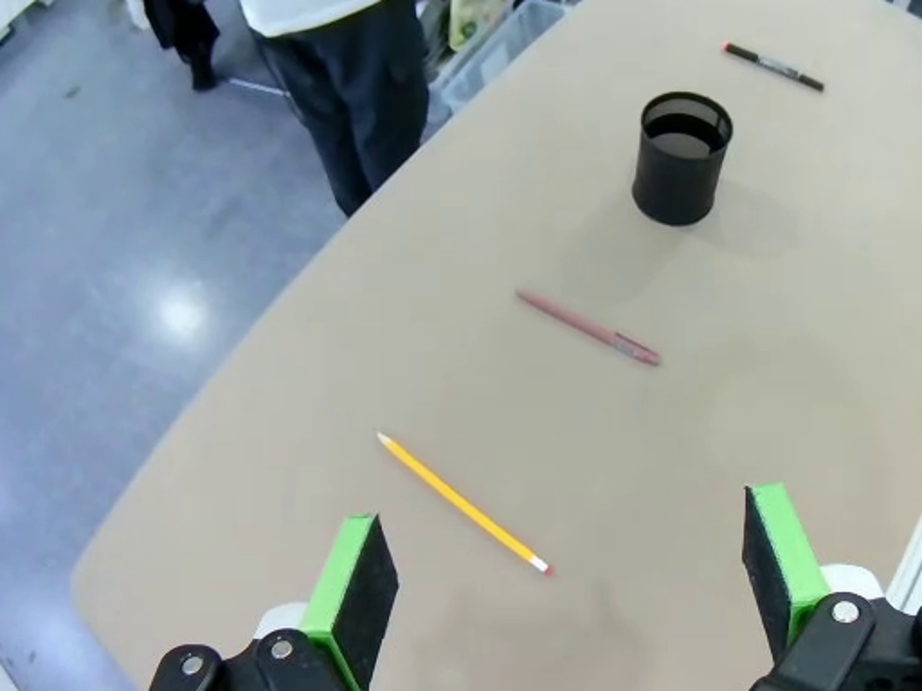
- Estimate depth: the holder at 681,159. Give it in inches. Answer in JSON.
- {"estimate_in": 21.0}
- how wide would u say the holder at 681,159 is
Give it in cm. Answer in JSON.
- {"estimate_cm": 7.5}
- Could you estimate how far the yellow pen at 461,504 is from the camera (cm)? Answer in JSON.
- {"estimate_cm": 50.4}
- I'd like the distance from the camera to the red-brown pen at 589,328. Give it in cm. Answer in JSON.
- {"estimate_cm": 57.2}
